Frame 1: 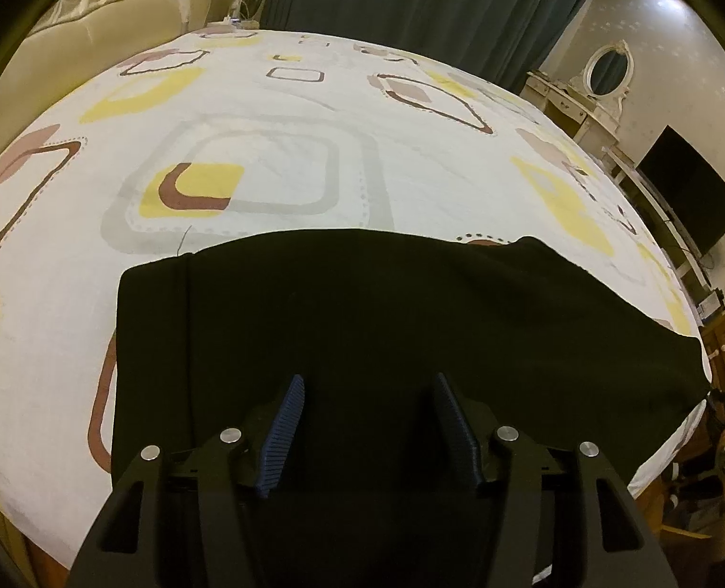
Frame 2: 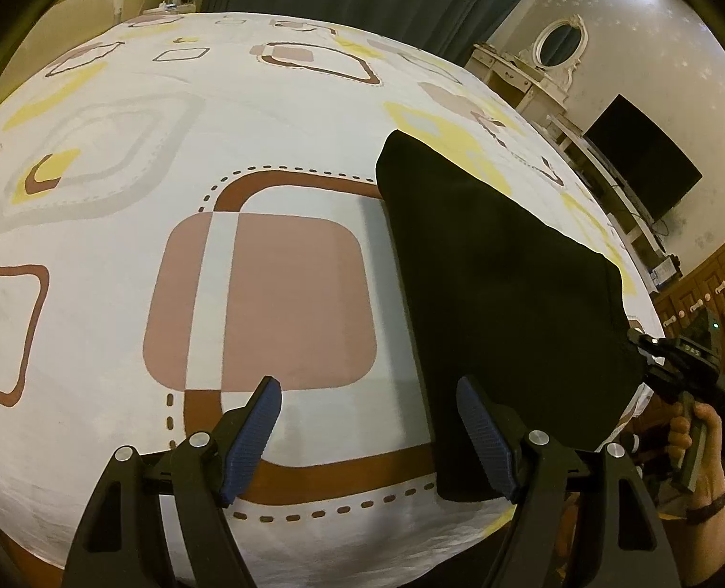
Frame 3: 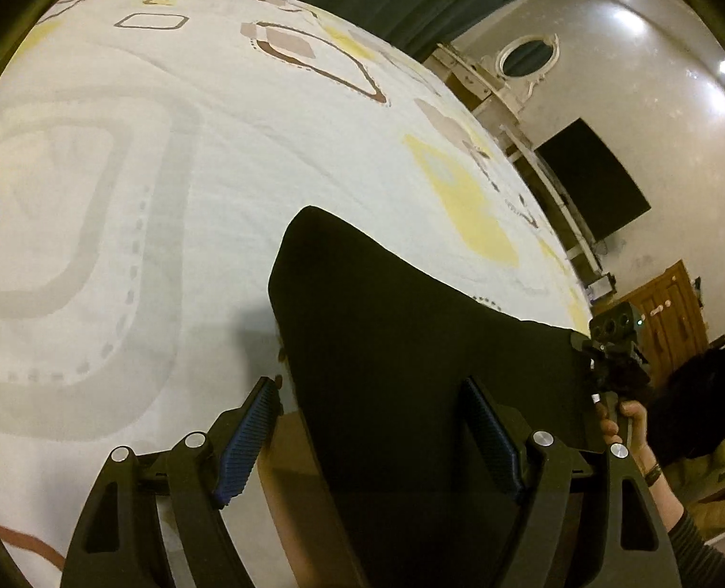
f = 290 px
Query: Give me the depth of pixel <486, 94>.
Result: 172.9 cm
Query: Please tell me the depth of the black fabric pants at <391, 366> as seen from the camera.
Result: 10.4 cm
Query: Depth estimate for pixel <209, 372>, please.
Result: 9.9 cm
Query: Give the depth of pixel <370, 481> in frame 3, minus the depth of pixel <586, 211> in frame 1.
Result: -32.7 cm
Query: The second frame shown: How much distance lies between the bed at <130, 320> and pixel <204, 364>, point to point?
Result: 5.3 cm
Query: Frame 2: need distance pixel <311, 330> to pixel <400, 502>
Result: 10.5 cm
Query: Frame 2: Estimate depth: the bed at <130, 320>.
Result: 12.0 cm
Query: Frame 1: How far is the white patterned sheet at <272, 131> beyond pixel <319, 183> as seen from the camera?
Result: 4.0 cm
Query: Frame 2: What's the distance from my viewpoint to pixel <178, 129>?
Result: 20.9 cm
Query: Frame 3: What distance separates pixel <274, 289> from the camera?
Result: 11.5 cm
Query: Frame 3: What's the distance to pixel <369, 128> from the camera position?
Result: 29.5 cm
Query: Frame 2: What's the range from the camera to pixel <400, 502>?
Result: 12.1 cm
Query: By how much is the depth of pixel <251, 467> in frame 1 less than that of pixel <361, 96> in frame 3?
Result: 28.2 cm
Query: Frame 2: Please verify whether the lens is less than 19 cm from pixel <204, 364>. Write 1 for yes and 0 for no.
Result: 1
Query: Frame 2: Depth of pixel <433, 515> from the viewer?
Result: 12.0 cm
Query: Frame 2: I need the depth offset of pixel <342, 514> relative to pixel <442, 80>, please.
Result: -59.0 cm
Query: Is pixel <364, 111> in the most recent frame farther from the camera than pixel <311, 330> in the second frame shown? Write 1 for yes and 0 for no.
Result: 1
